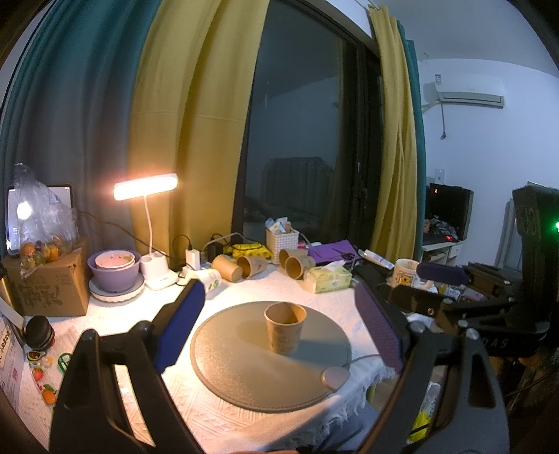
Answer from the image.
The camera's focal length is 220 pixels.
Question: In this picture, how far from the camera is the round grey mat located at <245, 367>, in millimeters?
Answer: Approximately 310 millimeters.

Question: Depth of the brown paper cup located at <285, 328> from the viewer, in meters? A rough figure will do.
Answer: Roughly 0.32 meters from the viewpoint.

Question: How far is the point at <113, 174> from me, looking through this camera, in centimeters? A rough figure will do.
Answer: About 44 centimeters from the camera.

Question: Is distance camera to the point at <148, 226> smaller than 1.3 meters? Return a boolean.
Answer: true

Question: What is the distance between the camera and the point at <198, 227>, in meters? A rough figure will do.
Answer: 0.66 meters or so.

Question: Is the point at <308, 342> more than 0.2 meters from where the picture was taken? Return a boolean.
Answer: true

